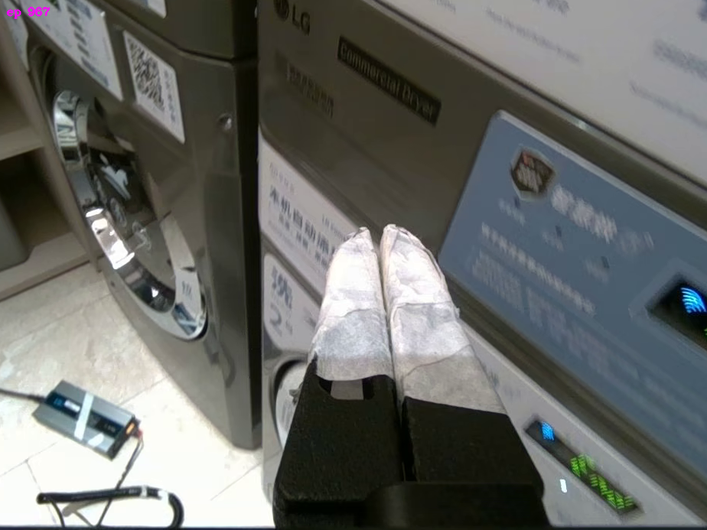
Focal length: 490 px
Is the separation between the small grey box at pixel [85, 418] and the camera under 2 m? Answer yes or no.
yes
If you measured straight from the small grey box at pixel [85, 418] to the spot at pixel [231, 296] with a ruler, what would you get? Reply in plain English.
Between the small grey box at pixel [85, 418] and the spot at pixel [231, 296], the distance is 0.691 m.
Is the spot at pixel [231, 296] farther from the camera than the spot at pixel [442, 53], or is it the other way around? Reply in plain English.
Between the spot at pixel [231, 296] and the spot at pixel [442, 53], the greater distance from the camera belongs to the spot at pixel [231, 296].
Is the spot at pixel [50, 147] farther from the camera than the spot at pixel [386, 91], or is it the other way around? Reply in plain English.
Seen from the camera, of the spot at pixel [50, 147] and the spot at pixel [386, 91] the further one is the spot at pixel [50, 147].
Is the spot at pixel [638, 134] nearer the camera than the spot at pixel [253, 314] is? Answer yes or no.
yes
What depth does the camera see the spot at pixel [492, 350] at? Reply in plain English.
Looking through the camera, the spot at pixel [492, 350] is about 0.303 m away.
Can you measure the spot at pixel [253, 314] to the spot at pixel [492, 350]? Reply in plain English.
As the crow flies, the spot at pixel [253, 314] to the spot at pixel [492, 350] is 0.518 m.
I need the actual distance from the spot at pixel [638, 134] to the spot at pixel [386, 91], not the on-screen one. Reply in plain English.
The Euclidean distance from the spot at pixel [638, 134] to the spot at pixel [386, 91] measures 0.127 m.
